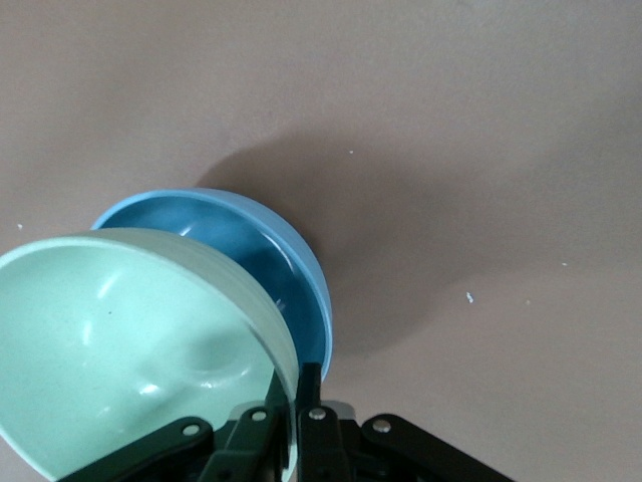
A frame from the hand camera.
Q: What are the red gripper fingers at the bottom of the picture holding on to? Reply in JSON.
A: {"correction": "The gripper fingers are black, not red.", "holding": "the side of the pale green bowl"}
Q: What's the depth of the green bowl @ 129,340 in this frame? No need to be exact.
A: ~0.18m
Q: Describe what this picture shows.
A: A black gripper grasps the side of a pale green bowl, with a blue bowl just behind it, over a plain beige-grey surface with a few tiny white specks.
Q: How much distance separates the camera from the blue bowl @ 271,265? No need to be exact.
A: ~0.21m
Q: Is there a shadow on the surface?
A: Yes, a dark shadow falls on the surface beside the bowls.
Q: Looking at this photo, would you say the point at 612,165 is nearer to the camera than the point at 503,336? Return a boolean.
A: true
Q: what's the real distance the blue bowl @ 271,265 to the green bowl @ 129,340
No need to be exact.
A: ~0.08m
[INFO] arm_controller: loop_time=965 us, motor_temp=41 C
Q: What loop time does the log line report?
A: The log line reports a loop time of 965 us.
